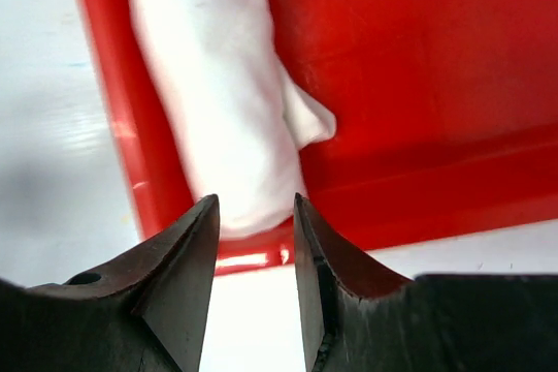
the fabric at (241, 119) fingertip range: 3.3 in
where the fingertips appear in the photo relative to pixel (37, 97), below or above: below
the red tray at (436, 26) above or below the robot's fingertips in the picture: above
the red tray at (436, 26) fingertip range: 7.1 in
